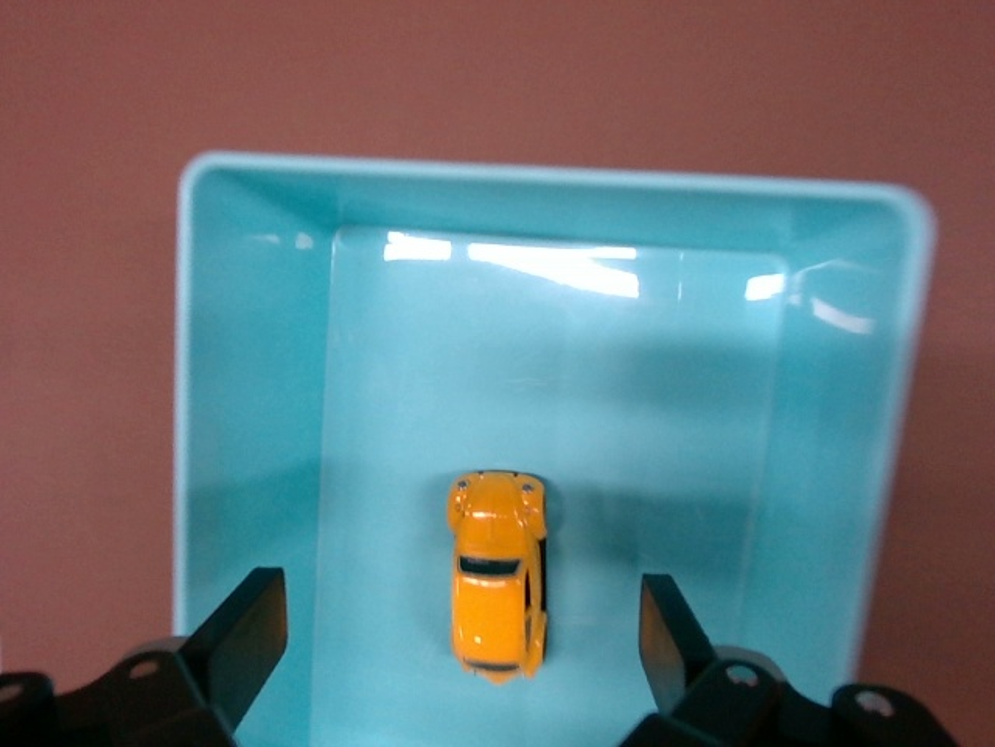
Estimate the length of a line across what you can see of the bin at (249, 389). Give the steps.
Actual size ≈ 24.7 cm
Opposite edges: (177, 447), (888, 480)
Size in the image = √((888 - 177)² + (480 - 447)²) = 712 px
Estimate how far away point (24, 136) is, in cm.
33.5
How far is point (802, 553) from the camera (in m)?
0.232
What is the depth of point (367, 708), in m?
0.337
